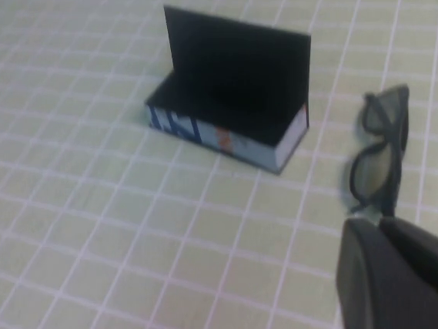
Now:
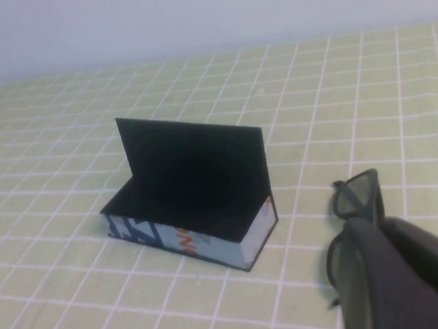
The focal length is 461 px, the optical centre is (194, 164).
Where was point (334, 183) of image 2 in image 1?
[366, 95]
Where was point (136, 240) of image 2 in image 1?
[176, 133]
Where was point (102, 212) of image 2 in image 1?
[146, 103]
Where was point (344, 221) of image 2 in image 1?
[371, 137]
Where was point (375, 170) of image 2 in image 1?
[407, 87]
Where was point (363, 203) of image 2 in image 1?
[391, 121]
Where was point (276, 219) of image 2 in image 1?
[307, 126]
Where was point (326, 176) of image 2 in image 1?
[359, 86]
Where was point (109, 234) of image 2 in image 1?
[149, 124]
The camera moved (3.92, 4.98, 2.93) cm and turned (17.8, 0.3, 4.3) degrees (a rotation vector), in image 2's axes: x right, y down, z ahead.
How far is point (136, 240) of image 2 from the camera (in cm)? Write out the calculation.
In image 1: (176, 133)
Lens distortion: small
Corrected for the turn = (176, 133) rotated by (-17.8, -0.3, -4.3) degrees = (176, 280)
Parallax in x = 176 - 136 = 40 px
Pixels from centre = 176 - 194 = -18 px
Depth = (focal length * move right - pixels from centre * move ahead) / parallax = (461 * 3.92 - (-18) * 2.93) / 40 = (1807.12 - (-52.74)) / 40 = 1859.86 / 40 = 46.5 cm
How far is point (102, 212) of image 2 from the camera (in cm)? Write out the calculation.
In image 1: (146, 103)
Lens distortion: small
Corrected for the turn = (146, 103) rotated by (-17.8, -0.3, -4.3) degrees = (144, 251)
Parallax in x = 144 - 102 = 42 px
Pixels from centre = 144 - 194 = -50 px
Depth = (focal length * move right - pixels from centre * move ahead) / parallax = (461 * 3.92 - (-50) * 2.93) / 42 = (1807.12 - (-146.5)) / 42 = 1953.62 / 42 = 46.5 cm
